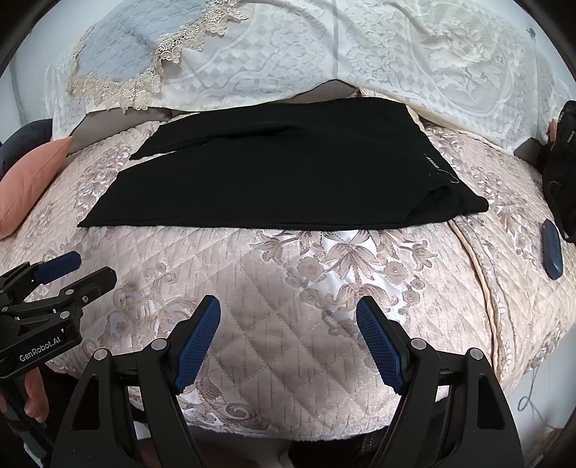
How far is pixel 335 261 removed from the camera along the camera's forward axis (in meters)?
0.19

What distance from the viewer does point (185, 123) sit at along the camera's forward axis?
16.49 inches

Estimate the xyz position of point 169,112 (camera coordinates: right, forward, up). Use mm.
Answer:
(-363, 526, 396)

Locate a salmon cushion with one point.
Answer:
(32, 180)

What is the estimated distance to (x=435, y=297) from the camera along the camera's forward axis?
6.32 inches

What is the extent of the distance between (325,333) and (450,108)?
0.64m

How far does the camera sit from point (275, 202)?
0.23m

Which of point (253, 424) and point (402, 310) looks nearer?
point (253, 424)

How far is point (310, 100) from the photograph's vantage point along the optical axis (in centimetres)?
45.4

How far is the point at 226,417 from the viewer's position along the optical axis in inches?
4.85

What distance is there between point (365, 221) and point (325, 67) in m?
0.42

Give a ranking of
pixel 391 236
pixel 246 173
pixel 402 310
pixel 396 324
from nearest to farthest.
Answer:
pixel 396 324, pixel 402 310, pixel 391 236, pixel 246 173

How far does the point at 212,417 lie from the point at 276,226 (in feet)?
0.59

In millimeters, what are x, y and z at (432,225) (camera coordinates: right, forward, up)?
(165, 211, 19)

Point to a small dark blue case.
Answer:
(552, 254)

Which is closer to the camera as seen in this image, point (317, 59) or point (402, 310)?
point (402, 310)

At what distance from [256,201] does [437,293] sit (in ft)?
0.67

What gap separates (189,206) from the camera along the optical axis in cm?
23.8

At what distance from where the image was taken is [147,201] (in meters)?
0.25
